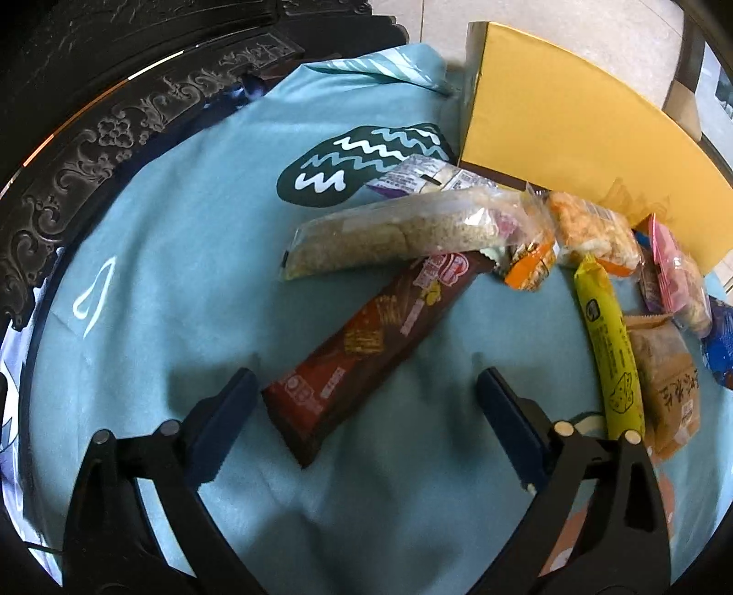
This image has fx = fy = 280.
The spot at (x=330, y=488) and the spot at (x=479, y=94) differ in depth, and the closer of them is the spot at (x=330, y=488).
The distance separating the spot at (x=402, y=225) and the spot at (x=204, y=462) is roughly 11.6 cm.
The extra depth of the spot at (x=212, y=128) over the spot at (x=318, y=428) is 11.9 cm.
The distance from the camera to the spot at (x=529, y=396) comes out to 10.7 cm.
